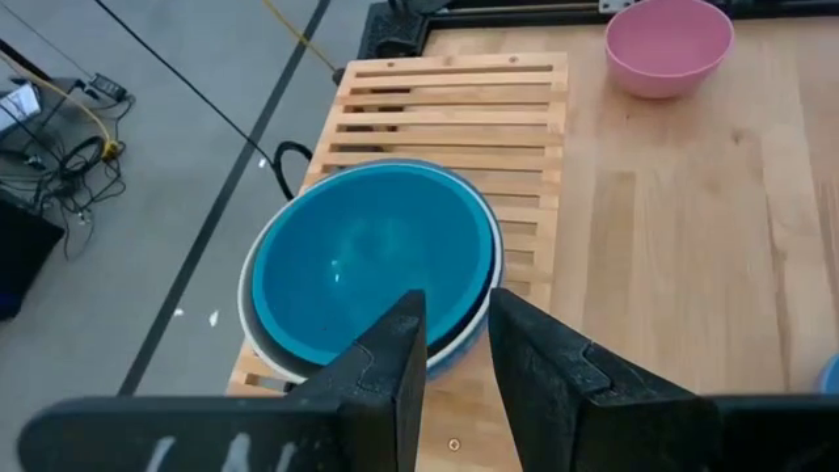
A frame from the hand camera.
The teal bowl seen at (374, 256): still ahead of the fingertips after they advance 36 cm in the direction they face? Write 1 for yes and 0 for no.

0

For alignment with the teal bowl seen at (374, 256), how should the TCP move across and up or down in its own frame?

left: 4.7 cm, down: 6.3 cm

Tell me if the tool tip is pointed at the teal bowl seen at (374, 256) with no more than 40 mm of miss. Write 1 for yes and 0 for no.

0

